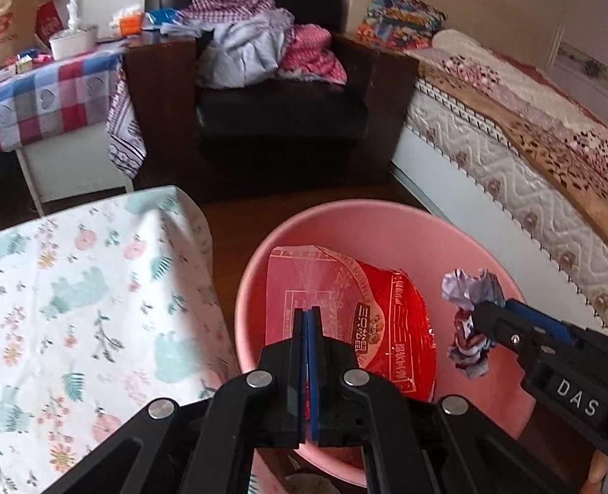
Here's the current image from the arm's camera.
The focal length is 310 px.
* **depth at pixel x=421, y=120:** 99.7 centimeters
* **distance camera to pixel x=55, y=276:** 20.7 centimeters
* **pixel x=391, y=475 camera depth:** 4.7 centimeters
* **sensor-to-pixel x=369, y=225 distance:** 27.3 centimeters
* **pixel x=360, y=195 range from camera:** 117.1 centimeters
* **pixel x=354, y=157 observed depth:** 109.0 centimeters
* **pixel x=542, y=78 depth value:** 127.4 centimeters
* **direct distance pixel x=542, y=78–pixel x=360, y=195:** 147.3 centimeters
